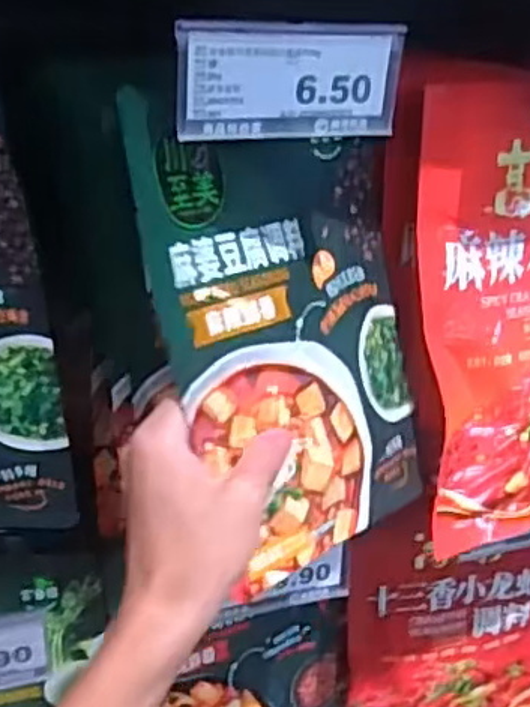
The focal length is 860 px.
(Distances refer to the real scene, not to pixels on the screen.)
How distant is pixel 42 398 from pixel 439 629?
1.243 feet

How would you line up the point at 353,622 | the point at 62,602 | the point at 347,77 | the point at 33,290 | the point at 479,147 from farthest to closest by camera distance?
1. the point at 353,622
2. the point at 62,602
3. the point at 479,147
4. the point at 33,290
5. the point at 347,77

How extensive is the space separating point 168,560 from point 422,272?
216 millimetres

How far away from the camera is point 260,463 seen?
15.32 inches

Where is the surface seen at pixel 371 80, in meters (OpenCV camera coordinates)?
(0.046, -0.118, 0.384)

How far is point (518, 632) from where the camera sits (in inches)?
26.48

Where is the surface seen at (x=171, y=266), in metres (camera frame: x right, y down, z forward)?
(-0.041, -0.038, 0.388)

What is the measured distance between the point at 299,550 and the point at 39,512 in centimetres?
15.0

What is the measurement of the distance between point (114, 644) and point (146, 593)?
2.4 centimetres

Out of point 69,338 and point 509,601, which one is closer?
point 69,338

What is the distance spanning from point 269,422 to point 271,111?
0.467ft

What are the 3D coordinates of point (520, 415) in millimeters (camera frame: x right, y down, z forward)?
(152, 36, 503)

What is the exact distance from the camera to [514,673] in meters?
0.693

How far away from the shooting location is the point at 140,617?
35.5cm

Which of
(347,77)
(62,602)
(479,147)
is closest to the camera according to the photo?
(347,77)

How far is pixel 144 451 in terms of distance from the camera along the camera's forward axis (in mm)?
377

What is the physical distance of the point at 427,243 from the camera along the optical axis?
471 mm

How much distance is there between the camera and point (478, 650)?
666 millimetres

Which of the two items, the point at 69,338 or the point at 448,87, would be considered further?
the point at 448,87

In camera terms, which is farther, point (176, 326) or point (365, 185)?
point (365, 185)

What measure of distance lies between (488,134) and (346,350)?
0.143m

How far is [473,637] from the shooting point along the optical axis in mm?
662

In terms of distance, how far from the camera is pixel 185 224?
39.6cm
